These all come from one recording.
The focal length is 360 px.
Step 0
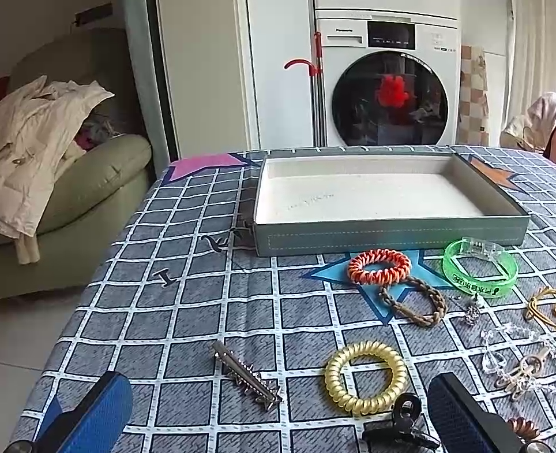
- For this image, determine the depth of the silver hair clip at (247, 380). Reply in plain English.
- It's 20.6 cm away.
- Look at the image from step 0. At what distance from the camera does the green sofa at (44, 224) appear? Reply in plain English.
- It's about 92.5 cm away.
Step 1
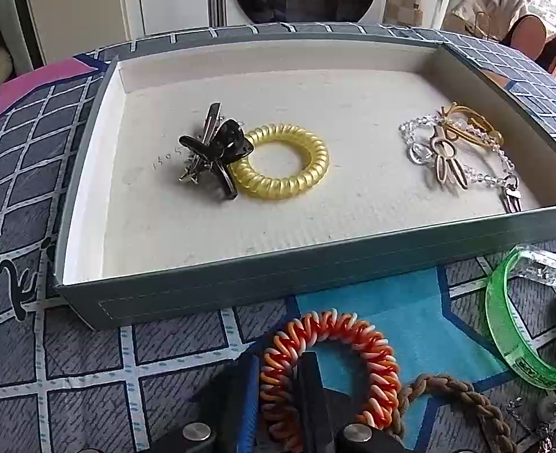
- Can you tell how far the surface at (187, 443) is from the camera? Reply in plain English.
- The depth is 6.8 cm.
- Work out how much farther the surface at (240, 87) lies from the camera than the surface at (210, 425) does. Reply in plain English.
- The gap is 17.5 cm.
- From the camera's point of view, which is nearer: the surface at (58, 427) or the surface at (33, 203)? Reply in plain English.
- The surface at (58, 427) is nearer the lens.
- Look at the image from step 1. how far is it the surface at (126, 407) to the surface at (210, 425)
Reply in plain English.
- Roughly 5.2 cm in a straight line.
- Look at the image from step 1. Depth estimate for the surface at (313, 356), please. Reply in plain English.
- That's 11.1 cm.
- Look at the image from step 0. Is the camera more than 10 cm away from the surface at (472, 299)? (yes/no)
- Yes
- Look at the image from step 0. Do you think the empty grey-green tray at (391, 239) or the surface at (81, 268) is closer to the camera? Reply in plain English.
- The empty grey-green tray at (391, 239) is closest.
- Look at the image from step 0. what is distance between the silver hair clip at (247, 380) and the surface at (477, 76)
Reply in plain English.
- Straight line: 162.3 cm.
